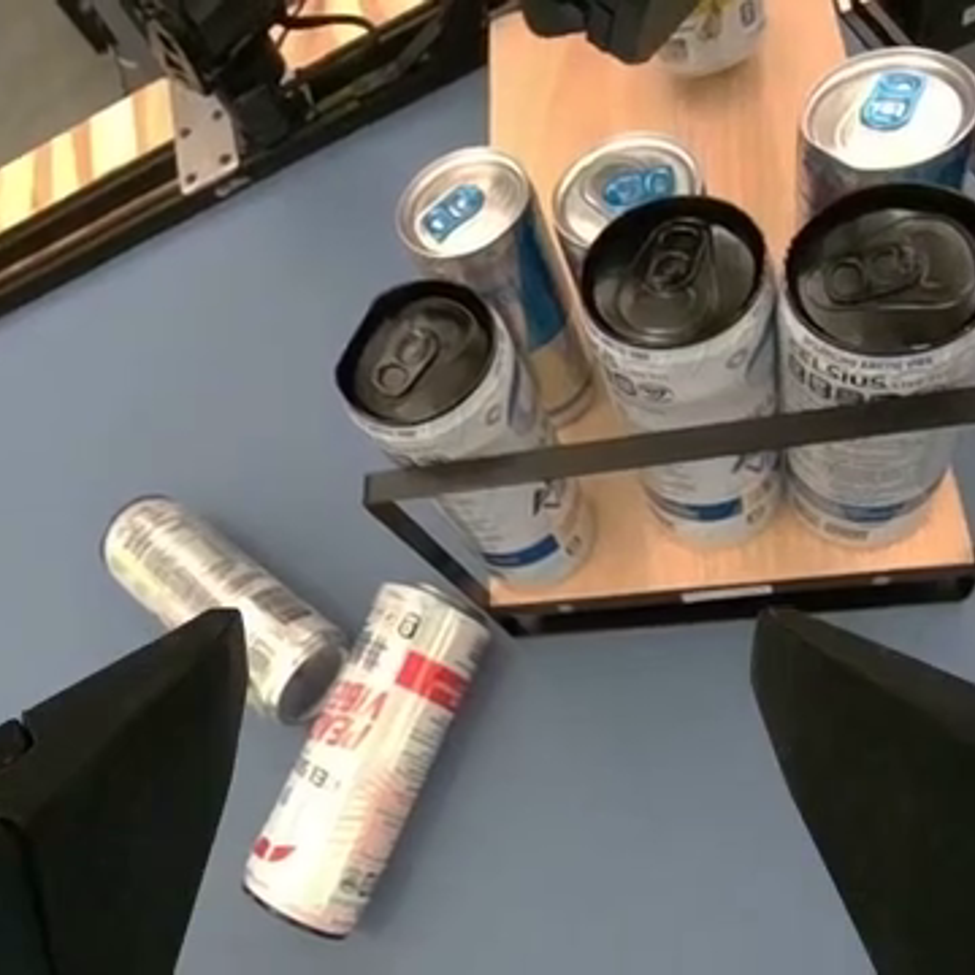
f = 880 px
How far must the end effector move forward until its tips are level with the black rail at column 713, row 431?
148 millimeters

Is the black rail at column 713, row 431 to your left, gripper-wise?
No

